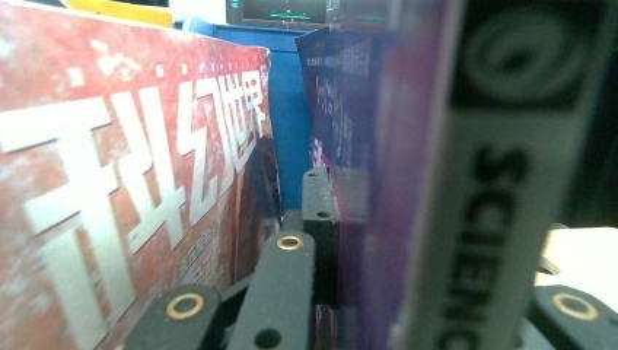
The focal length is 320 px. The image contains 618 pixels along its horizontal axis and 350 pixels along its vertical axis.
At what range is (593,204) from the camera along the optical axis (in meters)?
1.329

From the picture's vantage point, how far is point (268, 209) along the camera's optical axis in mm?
205

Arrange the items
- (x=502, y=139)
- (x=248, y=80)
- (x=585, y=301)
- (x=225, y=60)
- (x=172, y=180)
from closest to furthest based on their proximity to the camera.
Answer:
(x=502, y=139) → (x=585, y=301) → (x=172, y=180) → (x=225, y=60) → (x=248, y=80)

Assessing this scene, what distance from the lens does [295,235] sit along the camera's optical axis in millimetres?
84

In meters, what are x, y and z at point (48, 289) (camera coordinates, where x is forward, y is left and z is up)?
(0.048, 0.040, -0.018)

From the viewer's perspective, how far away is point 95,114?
56mm

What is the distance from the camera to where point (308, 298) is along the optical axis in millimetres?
62

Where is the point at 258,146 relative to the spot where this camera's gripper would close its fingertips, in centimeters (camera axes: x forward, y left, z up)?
(7.4, 4.0, 2.3)

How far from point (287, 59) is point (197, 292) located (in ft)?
0.570

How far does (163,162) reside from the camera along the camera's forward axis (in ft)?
0.262

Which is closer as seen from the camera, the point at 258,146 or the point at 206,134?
the point at 206,134

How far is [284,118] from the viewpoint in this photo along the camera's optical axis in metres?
0.221

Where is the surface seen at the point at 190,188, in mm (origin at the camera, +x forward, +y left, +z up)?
(95, 36, -4)

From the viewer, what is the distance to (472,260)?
4.2cm

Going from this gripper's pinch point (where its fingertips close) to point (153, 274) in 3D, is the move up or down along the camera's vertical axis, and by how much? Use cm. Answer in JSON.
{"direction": "down", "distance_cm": 1.7}

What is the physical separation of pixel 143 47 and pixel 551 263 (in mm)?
567

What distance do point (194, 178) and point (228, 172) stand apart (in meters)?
0.031

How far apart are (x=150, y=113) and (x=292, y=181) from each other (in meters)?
0.170

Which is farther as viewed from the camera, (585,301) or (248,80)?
(248,80)

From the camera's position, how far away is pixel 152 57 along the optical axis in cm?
7.4

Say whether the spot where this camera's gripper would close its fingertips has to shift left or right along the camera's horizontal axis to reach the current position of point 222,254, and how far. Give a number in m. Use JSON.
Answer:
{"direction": "left", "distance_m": 0.043}

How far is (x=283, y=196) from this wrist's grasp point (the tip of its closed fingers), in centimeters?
13.5

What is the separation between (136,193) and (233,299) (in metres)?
0.032

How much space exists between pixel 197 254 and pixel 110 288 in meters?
0.038

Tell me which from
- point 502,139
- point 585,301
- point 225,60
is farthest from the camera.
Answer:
point 225,60

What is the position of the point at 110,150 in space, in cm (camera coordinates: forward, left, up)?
(6.1, 3.9, 0.5)

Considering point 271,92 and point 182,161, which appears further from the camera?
point 271,92
